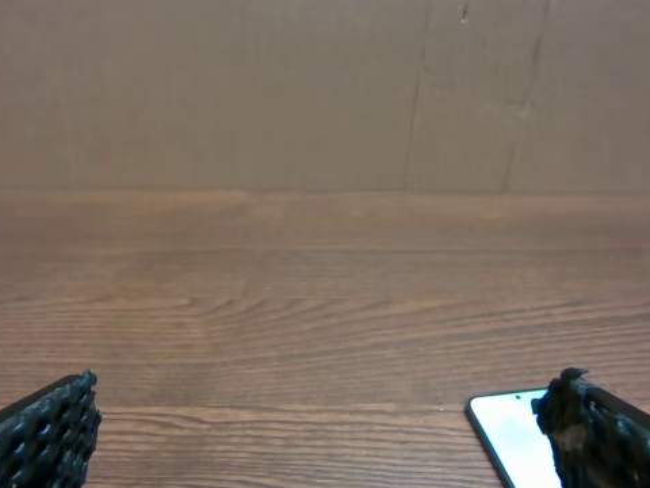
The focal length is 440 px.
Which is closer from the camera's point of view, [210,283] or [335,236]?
[210,283]

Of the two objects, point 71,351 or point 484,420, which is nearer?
point 484,420

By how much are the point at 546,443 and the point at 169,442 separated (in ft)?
0.784

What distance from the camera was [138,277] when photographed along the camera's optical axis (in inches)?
16.84

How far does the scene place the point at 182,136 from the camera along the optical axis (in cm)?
58.6

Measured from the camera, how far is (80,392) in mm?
85

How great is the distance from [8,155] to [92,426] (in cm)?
64.8

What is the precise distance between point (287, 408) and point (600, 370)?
0.797 ft

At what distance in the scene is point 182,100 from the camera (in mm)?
566

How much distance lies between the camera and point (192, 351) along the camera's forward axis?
34.3 centimetres

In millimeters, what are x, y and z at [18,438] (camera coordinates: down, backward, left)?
(31, -67, 49)

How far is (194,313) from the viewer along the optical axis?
1.259 ft

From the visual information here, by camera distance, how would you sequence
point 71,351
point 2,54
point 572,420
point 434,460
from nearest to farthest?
point 572,420, point 434,460, point 71,351, point 2,54

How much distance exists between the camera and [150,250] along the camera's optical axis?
1.548 ft

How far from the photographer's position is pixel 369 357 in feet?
1.139

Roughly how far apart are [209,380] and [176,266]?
0.539 feet

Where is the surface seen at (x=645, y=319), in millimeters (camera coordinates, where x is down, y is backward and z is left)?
(68, -403, -287)
